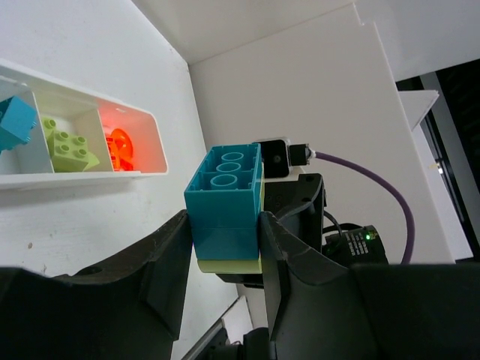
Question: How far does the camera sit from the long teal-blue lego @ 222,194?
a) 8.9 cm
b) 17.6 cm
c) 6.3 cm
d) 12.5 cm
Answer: d

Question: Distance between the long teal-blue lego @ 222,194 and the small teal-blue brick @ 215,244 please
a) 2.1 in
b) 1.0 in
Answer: b

